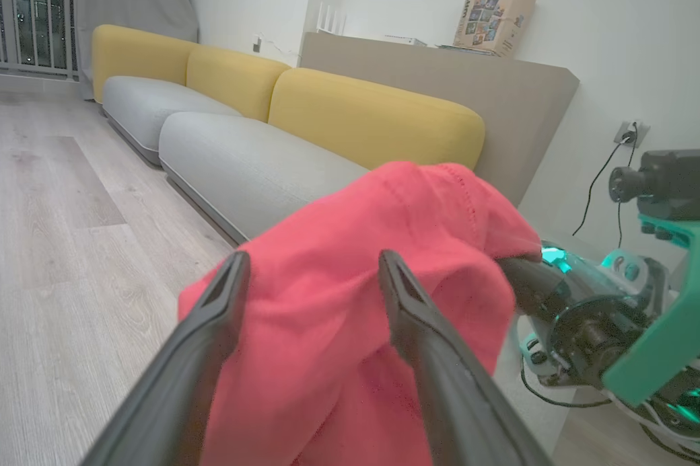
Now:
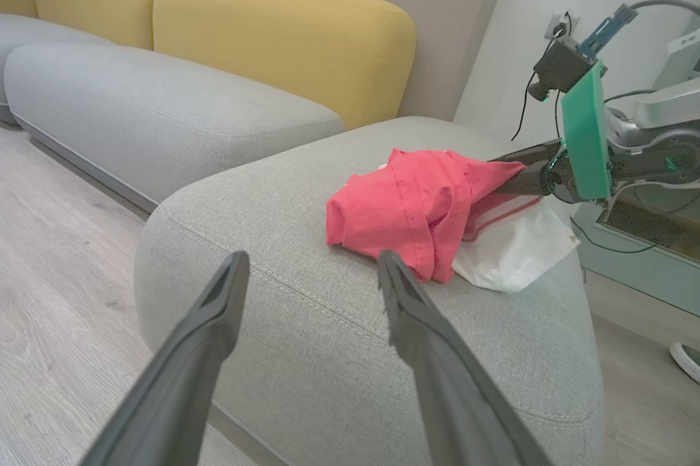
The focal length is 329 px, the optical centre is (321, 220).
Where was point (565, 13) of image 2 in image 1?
[633, 123]
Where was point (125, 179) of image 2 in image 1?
[232, 221]
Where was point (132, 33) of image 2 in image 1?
[254, 107]
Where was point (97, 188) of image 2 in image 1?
[208, 223]
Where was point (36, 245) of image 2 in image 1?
[162, 258]
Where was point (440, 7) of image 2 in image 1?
[508, 111]
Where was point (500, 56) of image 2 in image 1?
[567, 154]
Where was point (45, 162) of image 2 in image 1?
[175, 197]
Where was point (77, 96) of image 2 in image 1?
[212, 156]
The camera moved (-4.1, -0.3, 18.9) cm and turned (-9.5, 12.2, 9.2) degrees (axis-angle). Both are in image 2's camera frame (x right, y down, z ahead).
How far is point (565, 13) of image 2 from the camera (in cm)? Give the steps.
In image 1: (633, 123)
Lens distortion: too large to triangulate
Depth ≈ 106.2 cm
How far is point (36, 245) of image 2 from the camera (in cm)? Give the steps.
In image 1: (162, 258)
Lens distortion: too large to triangulate
Depth ≈ 75.9 cm
